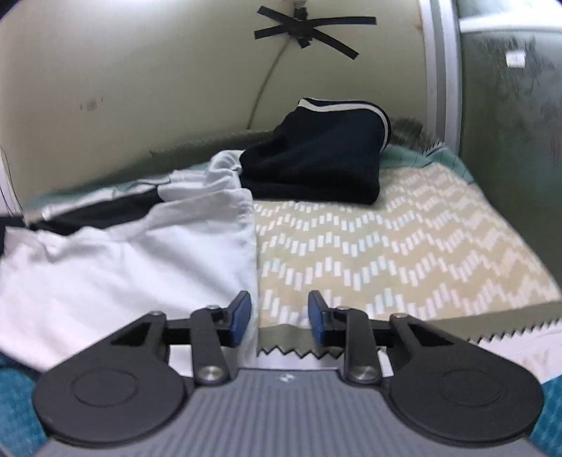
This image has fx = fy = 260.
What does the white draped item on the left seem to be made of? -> Soft fabric
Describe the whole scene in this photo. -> A gripper with dark jaws is in the foreground, facing a bed with a patterned cover. A white cloth is draped in front on the left, and a dark item with a pale edge lies further back on the bed. A pale surface rises behind the bed, with a dark crossed object near the top.
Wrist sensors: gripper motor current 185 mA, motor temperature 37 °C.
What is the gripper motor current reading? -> The gripper motor current is 185 mA.
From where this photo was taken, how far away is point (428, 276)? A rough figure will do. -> approximately 0.15 meters
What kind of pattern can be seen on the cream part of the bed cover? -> It has a repeating zigzag or chevron-like pattern.
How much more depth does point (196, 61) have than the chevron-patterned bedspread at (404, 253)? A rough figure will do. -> approximately 0.21 meters
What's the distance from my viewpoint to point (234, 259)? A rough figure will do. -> approximately 0.17 meters
